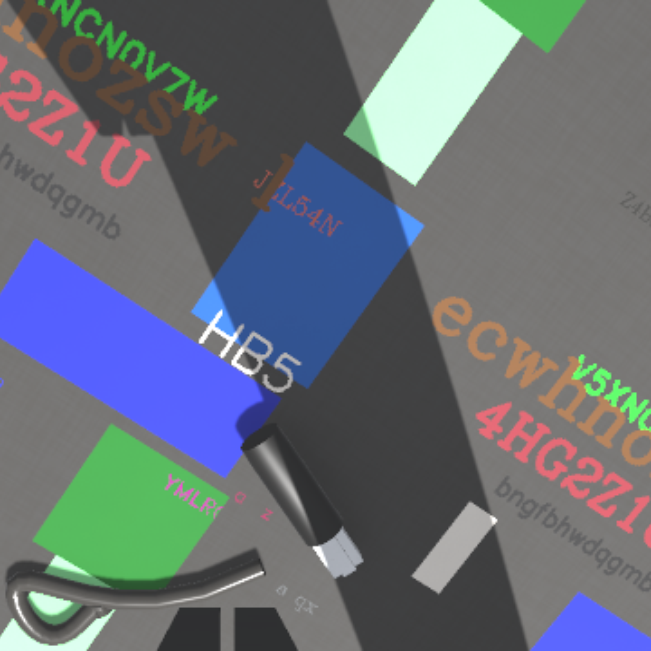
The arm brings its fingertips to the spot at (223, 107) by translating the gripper 0.001 metres to the left, 0.098 metres up and 0.127 metres forward.
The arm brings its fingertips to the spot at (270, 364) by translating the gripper 0.015 metres to the right, 0.016 metres up and 0.131 metres forward.
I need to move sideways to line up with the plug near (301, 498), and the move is 0.024 metres to the right.
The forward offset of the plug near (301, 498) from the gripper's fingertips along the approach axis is 0.119 metres.
